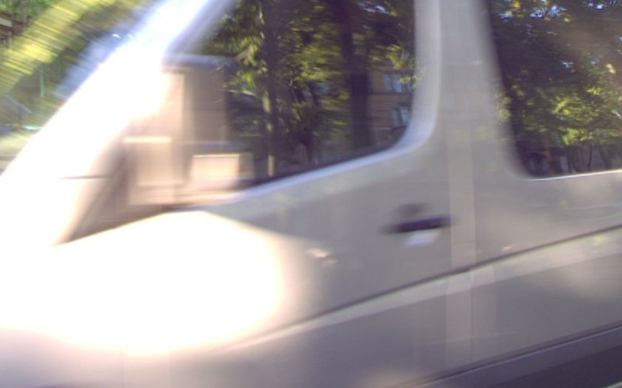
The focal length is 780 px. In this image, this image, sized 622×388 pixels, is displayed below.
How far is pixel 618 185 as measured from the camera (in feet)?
9.79

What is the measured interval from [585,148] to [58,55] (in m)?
2.32

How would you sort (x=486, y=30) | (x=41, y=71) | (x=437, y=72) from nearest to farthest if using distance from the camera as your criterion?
(x=437, y=72), (x=486, y=30), (x=41, y=71)

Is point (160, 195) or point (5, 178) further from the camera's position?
point (160, 195)

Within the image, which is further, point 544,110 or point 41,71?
point 41,71

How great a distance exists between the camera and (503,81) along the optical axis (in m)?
2.76

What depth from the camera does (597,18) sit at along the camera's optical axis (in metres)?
3.04

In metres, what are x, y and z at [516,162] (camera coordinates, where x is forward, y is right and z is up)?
(2.65, 0.71, 0.10)

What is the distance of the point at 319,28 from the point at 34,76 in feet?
5.59

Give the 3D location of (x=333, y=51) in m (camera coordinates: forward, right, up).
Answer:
(2.18, 0.07, 0.39)

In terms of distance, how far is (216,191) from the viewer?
3807mm

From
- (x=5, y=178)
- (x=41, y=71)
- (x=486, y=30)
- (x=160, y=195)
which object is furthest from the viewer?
(x=160, y=195)

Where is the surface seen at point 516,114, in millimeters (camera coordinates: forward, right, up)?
(2718, 727, 268)

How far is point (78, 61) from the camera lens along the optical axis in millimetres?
3617

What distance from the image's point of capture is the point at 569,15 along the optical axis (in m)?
2.93

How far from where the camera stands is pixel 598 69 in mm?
3019

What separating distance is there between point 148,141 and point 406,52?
1.03 metres

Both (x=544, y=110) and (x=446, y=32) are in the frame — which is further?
(x=544, y=110)

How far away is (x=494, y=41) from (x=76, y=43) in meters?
1.98

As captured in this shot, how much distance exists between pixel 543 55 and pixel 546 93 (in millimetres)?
166

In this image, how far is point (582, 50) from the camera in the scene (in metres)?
2.92

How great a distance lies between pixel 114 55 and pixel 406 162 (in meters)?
0.91

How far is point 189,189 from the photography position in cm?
394
